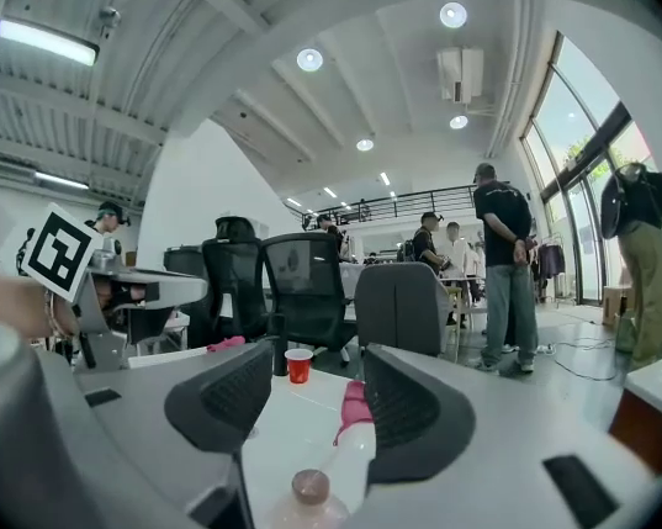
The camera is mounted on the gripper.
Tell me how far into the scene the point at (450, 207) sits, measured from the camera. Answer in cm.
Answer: 491.7
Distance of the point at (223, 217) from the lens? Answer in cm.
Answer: 108.9
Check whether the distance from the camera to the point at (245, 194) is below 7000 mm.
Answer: yes
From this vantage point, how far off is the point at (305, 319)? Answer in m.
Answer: 1.028
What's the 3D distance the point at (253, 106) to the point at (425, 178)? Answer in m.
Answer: 5.462
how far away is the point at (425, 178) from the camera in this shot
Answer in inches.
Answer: 203.1
